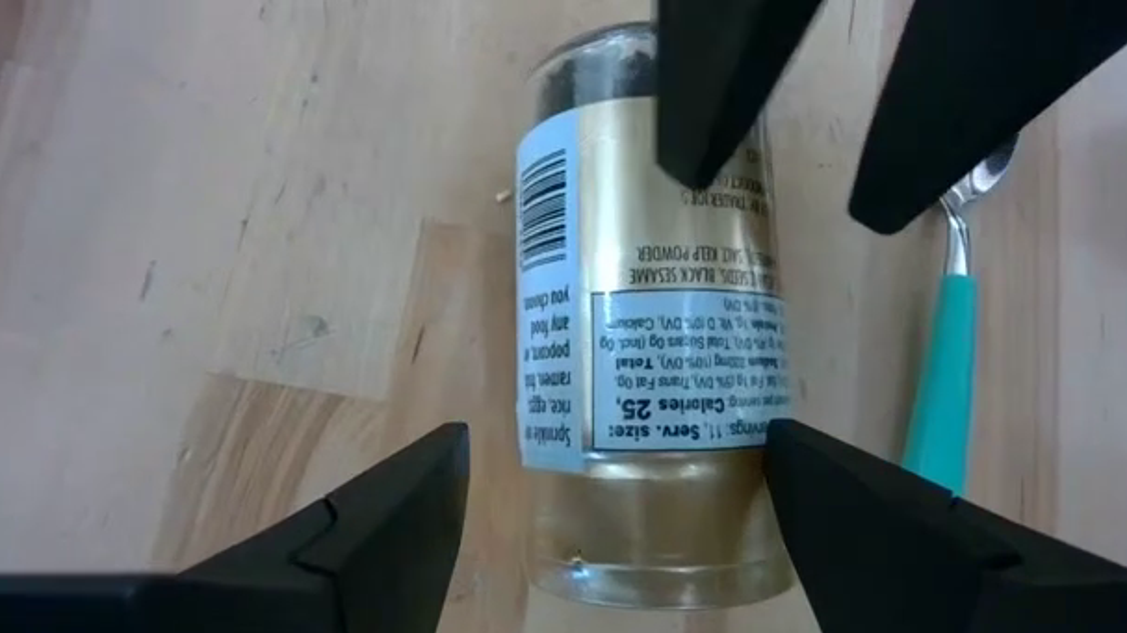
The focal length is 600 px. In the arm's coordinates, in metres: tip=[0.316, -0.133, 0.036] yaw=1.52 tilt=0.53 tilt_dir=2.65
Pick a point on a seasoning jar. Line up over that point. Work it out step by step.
Seasoning jar: pixel (654, 361)
Going straight down, the gripper lands at: (621, 444)
Error right in the image ≈ 0.004 m
Error up in the image ≈ 0.014 m
Image right, in the arm's axes = (cos(yaw), sin(yaw)) = (cos(1.52), sin(1.52)) = (0.051, 0.999)
Image up, in the arm's axes = (-sin(yaw), cos(yaw)) = (-0.999, 0.051)
Move = error right × image right + error up × image up = 0.004 × (0.051, 0.999) + 0.014 × (-0.999, 0.051) = (-0.014, 0.005) m
Target = tip + move = (0.316, -0.133) + (-0.014, 0.005) = (0.302, -0.128) m
Distance to move = √((-0.014)² + 0.005²) = 0.015 m
Lined up already (within 0.02 m)? 0.015 < 0.02, so yes
